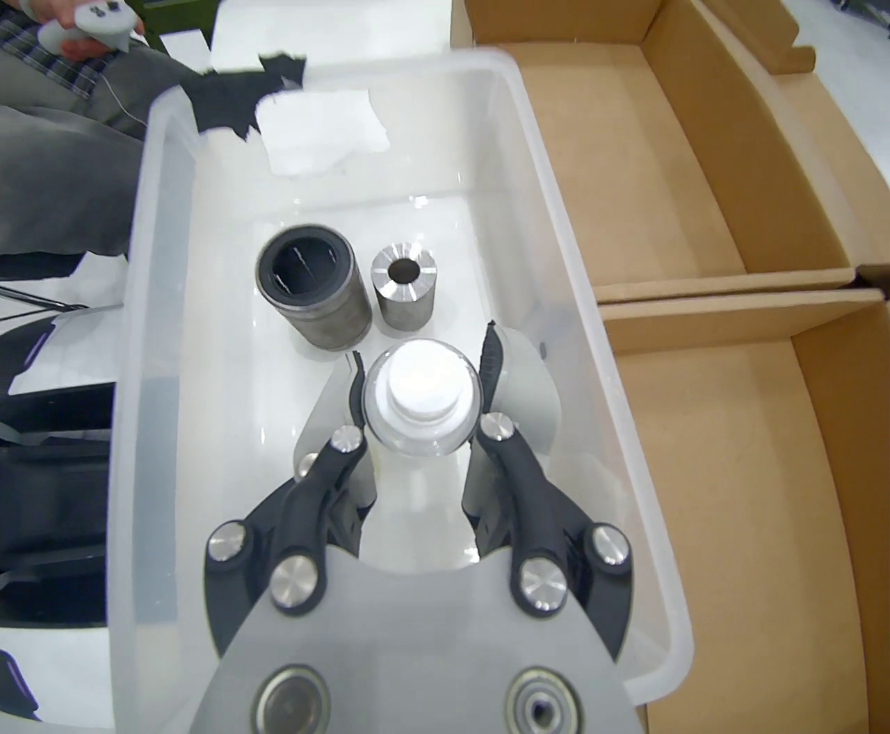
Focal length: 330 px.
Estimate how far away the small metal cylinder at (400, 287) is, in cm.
18.4
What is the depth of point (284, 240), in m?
0.175
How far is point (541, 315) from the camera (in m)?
0.174
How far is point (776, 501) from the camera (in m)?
0.205
